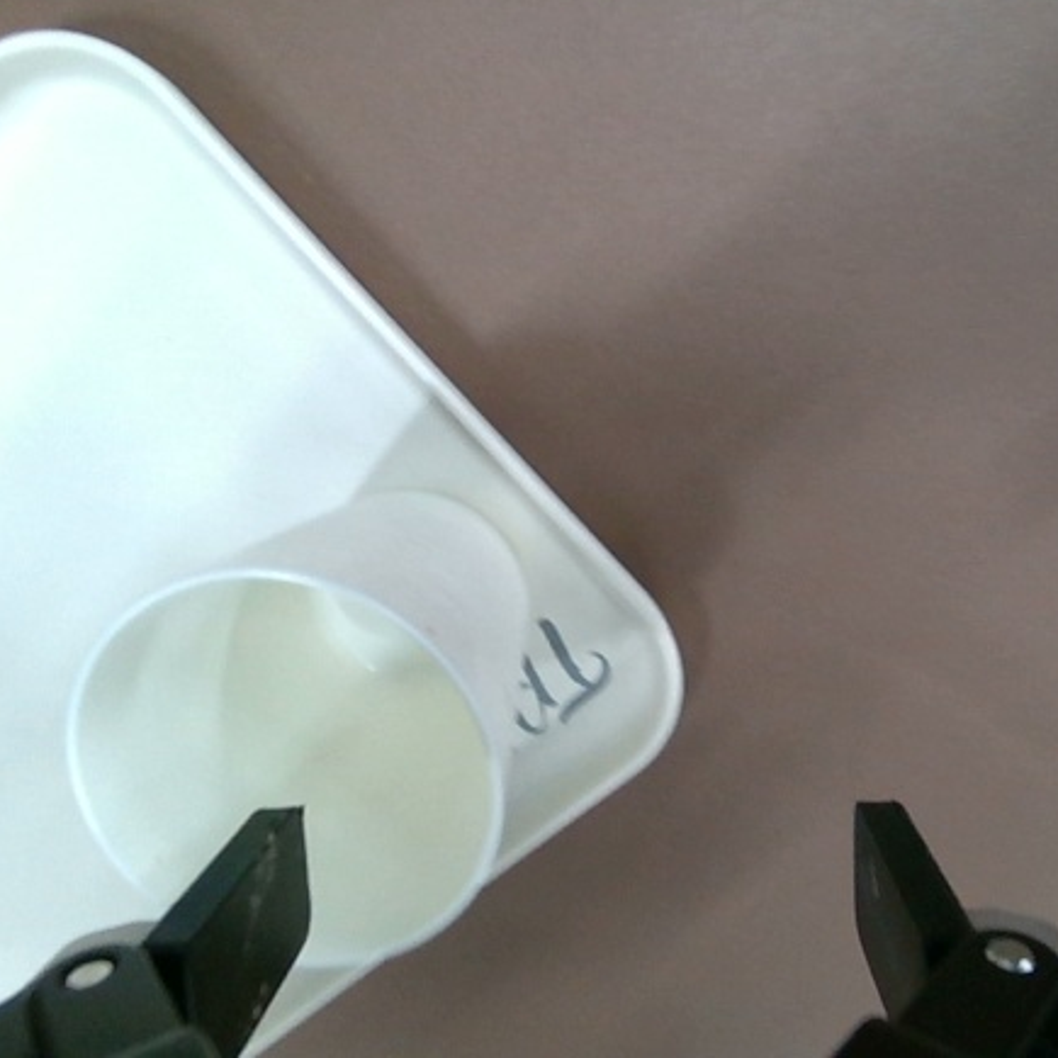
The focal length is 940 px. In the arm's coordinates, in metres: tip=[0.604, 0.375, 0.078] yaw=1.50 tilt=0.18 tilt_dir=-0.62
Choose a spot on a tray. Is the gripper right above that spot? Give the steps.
Tray: pixel (127, 375)
Where the gripper would land: (622, 644)
Error right in the image ≈ -0.116 m
Error up in the image ≈ 0.067 m
Image right, in the arm's axes = (cos(yaw), sin(yaw)) = (cos(1.50), sin(1.50)) = (0.071, 0.997)
Image up, in the arm's axes = (-sin(yaw), cos(yaw)) = (-0.997, 0.071)
Move = error right · image right + error up · image up = -0.116 · (0.071, 0.997) + 0.067 · (-0.997, 0.071) = (-0.075, -0.111) m
Goal = tip + move = (0.604, 0.375) + (-0.075, -0.111) = (0.529, 0.264) m
Distance to move = √((-0.075)² + (-0.111)²) = 0.134 m
Lined up (within 0.02 m)? 0.134 ≥ 0.02, so no
